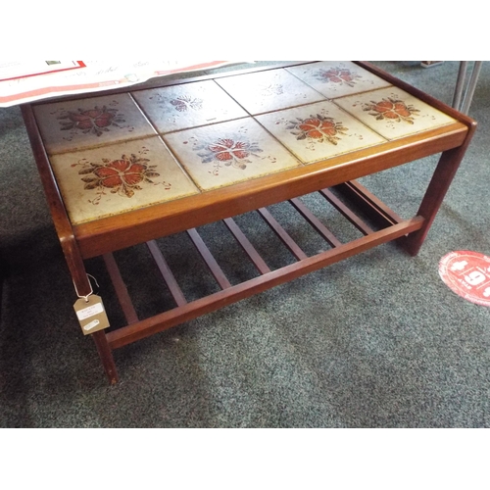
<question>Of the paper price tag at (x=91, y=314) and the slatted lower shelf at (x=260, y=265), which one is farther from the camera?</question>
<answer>slatted lower shelf</answer>
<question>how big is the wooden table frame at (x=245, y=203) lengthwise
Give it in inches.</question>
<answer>31.9</answer>
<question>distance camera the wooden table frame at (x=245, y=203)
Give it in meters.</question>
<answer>1.137</answer>
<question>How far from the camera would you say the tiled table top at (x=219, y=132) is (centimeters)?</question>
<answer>125.4</answer>
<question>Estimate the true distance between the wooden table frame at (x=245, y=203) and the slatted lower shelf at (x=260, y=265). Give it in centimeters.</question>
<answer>32.8</answer>
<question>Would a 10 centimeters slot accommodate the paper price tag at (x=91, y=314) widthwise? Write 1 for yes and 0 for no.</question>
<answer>1</answer>
